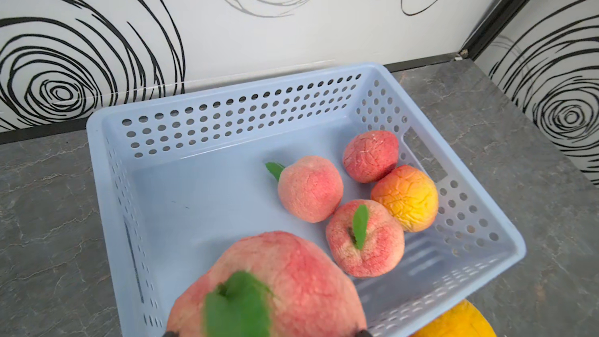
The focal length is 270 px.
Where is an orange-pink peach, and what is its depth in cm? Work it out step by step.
Location: (311, 188)
Edge pixels: (294, 162), (328, 217)
Span in the image = √((328 - 294)² + (217 - 162)²) = 65 px
Physical span ≈ 6.4 cm
Depth = focal length × physical span / span in the image = 270 × 6.4 / 65 = 26.6 cm
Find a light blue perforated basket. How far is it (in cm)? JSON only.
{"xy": [180, 151], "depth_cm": 31.5}
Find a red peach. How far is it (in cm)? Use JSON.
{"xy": [369, 262], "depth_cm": 25.0}
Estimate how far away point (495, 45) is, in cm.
56.4
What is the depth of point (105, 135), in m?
0.24
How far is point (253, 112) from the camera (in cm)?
31.8
